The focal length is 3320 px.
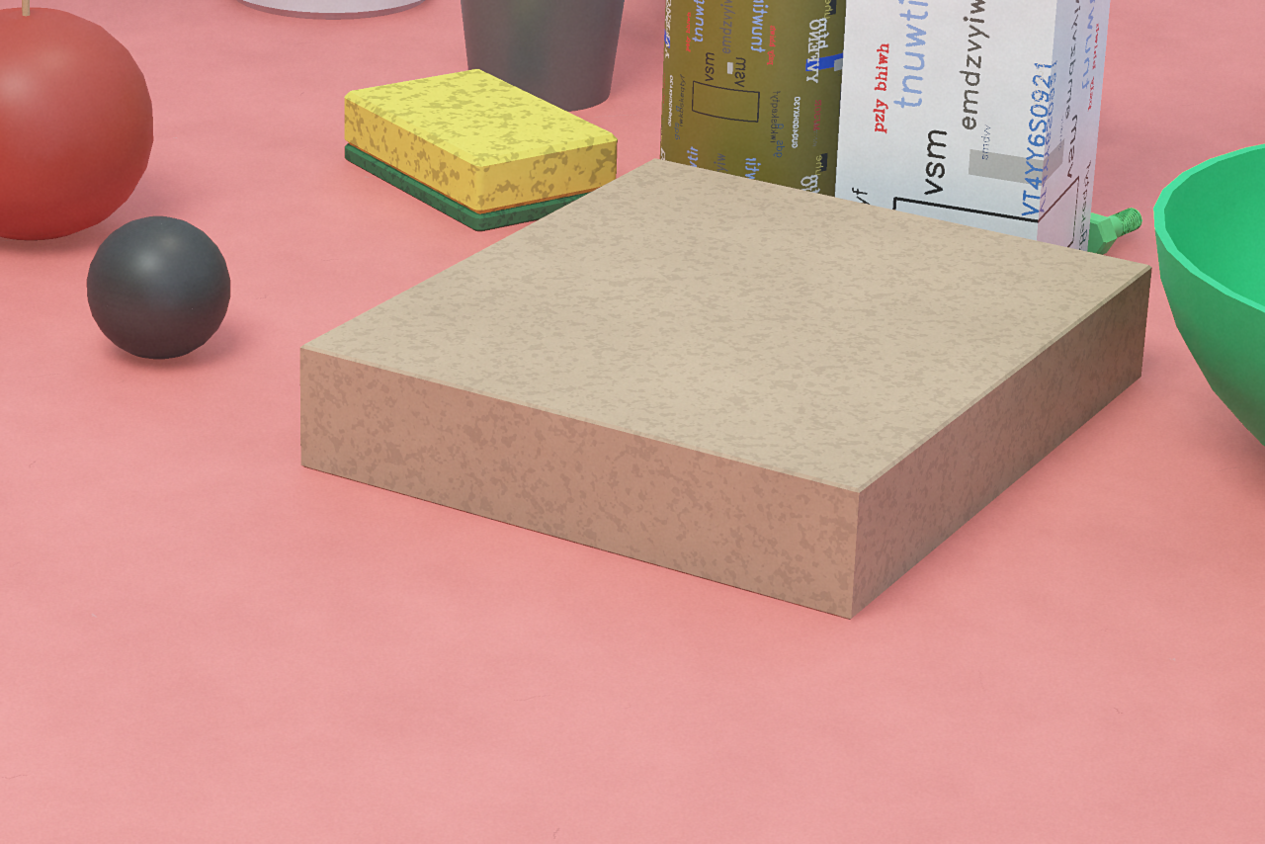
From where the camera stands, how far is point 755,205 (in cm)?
103.0

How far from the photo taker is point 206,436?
94.5 centimetres

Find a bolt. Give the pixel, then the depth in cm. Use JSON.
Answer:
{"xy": [1111, 228], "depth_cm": 110.3}

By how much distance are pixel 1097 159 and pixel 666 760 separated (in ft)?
1.579

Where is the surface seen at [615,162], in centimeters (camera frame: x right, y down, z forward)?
(-0.6, -8.8, 113.0)

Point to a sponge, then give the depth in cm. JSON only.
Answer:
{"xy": [476, 147], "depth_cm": 110.9}

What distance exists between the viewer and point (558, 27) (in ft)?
3.974

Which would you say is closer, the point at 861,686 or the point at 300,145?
the point at 861,686

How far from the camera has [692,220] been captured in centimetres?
101.5

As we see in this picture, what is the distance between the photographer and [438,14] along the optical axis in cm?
134.2

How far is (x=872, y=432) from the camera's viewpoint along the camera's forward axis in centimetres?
86.9

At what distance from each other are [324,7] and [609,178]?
0.240 m

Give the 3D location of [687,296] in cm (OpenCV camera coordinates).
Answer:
(1.6, -3.6, 95.5)

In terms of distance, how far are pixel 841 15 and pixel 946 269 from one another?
124mm

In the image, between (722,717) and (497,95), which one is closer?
(722,717)

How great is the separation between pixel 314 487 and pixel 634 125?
0.341 m

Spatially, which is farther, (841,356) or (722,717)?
(841,356)

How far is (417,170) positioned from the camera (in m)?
1.130

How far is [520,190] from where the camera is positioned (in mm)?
1110
